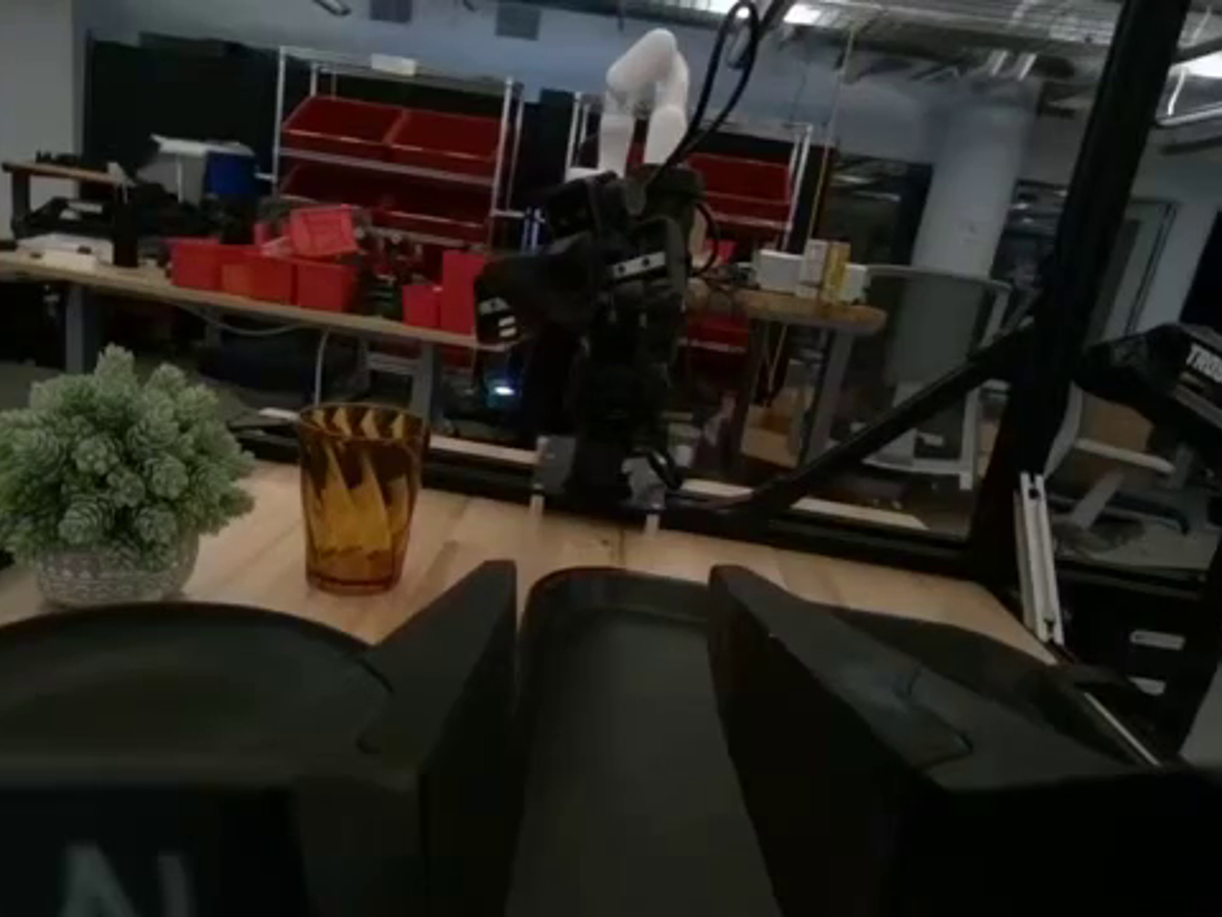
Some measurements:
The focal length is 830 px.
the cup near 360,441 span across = 7 centimeters
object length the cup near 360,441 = 13 centimeters
